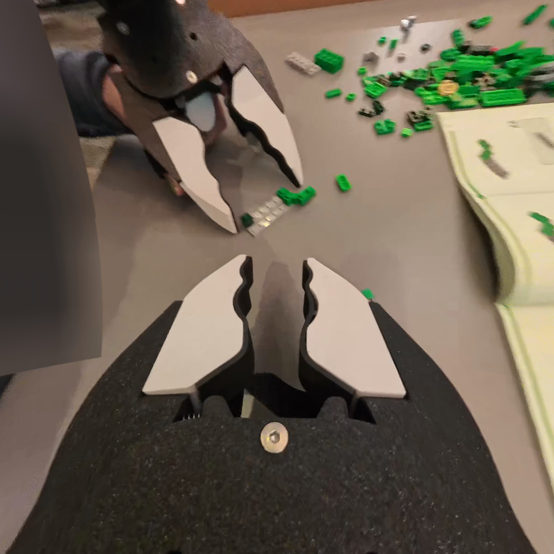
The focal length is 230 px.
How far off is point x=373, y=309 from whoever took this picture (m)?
0.090 m.

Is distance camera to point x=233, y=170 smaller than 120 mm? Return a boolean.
False

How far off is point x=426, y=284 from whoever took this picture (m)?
0.170 m.

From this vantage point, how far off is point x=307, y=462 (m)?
0.046 m.

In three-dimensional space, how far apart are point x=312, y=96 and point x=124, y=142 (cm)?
22.1 cm.

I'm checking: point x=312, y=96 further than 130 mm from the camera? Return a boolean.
True

